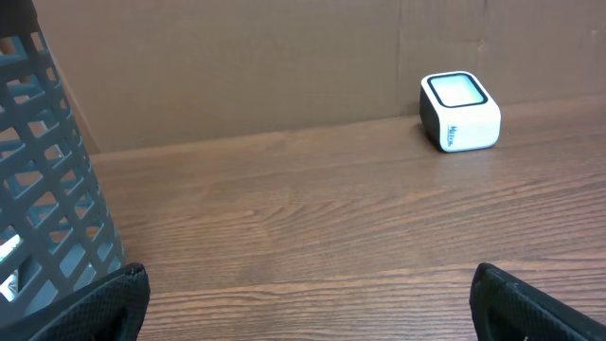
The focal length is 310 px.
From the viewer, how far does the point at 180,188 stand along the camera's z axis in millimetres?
477

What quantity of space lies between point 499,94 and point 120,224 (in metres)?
0.691

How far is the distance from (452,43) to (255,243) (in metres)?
0.493

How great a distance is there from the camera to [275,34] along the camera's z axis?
0.550 metres

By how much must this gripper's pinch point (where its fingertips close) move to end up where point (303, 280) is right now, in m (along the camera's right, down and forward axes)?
(0.000, 0.072, 0.203)

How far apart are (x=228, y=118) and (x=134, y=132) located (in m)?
0.207

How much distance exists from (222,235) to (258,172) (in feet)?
0.467

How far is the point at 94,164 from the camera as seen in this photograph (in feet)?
1.958

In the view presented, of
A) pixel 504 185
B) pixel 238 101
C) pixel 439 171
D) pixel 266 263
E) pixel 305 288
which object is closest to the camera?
pixel 305 288

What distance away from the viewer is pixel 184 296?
0.979 ft

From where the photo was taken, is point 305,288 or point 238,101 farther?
point 238,101

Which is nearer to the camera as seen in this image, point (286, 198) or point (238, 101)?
point (286, 198)

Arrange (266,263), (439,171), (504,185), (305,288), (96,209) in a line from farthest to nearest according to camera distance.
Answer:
(439,171) → (504,185) → (266,263) → (305,288) → (96,209)

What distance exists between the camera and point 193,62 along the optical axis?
22.70 inches

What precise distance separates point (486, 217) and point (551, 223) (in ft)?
0.202

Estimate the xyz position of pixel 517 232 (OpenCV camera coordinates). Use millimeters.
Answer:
(221, 63, 316)

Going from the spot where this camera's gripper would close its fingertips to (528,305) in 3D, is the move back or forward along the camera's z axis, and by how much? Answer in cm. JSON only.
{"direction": "back", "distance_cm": 2.9}

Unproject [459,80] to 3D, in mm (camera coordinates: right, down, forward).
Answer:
(251, -147, 495)

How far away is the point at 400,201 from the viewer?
383 millimetres

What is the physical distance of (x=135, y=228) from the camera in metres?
0.402

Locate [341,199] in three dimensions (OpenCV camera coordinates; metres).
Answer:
(0.048, 0.036, 0.402)

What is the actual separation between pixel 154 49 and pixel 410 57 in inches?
18.67

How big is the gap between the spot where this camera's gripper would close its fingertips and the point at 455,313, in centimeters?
4.5

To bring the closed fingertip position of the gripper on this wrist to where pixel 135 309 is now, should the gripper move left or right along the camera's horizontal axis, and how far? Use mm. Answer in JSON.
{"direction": "left", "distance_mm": 42}

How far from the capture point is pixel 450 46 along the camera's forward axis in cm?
55.4

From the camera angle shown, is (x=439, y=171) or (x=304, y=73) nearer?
(x=439, y=171)

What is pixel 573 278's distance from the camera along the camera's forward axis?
0.866 ft
